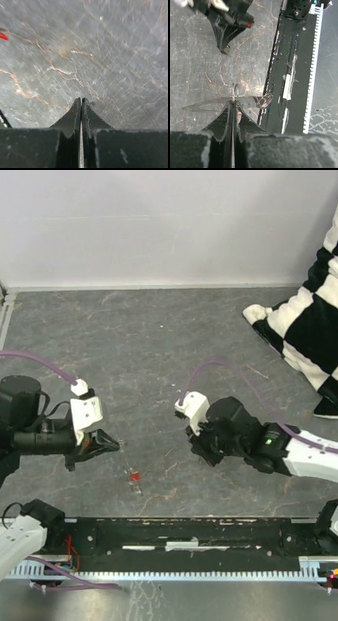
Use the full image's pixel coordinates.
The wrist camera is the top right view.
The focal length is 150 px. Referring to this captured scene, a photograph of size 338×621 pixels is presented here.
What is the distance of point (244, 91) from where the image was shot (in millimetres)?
414

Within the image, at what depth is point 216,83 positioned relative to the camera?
1.339 feet

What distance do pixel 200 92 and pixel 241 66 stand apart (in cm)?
13.7

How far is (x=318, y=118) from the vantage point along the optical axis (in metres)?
0.420

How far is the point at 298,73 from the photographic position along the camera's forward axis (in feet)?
1.459

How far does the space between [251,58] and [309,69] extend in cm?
16.8

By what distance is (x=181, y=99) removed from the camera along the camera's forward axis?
385 mm

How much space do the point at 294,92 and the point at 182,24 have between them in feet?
1.263

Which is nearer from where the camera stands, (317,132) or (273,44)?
(317,132)

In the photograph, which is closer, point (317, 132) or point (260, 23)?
point (317, 132)

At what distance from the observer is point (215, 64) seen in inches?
16.57

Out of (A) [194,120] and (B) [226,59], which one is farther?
(B) [226,59]

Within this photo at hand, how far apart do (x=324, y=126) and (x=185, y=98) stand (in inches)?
14.69

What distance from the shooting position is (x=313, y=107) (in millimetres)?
425

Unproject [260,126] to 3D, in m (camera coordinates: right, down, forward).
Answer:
(0.016, 0.109, 0.397)

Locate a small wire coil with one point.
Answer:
(264, 100)

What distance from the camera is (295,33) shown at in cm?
47.8

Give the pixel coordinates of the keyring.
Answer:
[219, 103]

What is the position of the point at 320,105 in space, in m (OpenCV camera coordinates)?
(0.177, 0.059, 0.429)
